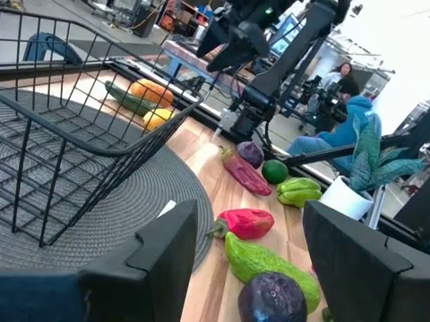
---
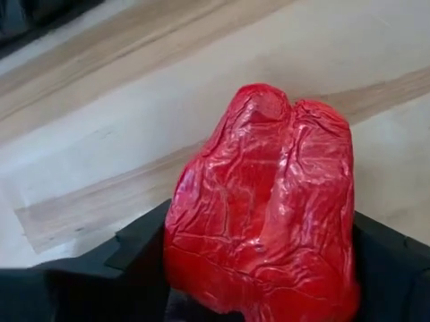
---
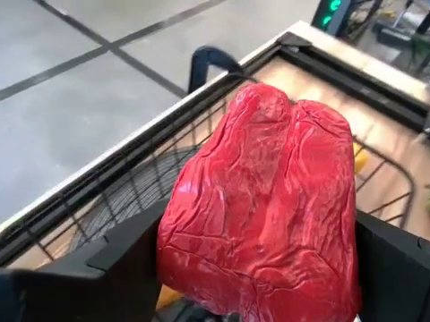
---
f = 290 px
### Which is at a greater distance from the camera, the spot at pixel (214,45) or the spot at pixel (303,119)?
Looks like the spot at pixel (214,45).

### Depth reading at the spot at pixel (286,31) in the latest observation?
Roughly 0.634 m.

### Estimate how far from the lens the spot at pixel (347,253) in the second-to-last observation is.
I'd say 0.074 m.

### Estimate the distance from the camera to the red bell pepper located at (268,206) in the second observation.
Approximately 0.079 m.

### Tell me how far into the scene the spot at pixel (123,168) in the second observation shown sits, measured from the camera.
Roughly 0.140 m.

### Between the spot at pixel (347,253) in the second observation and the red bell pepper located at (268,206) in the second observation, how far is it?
roughly 0.024 m

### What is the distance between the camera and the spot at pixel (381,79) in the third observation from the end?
About 4.073 m from the camera.

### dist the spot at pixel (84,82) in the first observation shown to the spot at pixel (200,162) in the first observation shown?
Around 0.274 m.

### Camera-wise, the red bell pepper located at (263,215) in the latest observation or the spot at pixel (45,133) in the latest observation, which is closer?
Closer: the red bell pepper located at (263,215) in the latest observation

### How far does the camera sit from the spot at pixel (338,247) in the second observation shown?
Looks like 0.074 m.

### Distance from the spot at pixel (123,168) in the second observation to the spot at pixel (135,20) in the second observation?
They're about 0.067 m apart.

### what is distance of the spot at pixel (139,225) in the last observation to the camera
The depth is 0.081 m.

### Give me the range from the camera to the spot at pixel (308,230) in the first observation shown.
0.099 m, roughly.

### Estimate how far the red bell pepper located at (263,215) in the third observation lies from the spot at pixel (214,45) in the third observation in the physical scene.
It comes to 2.236 m.

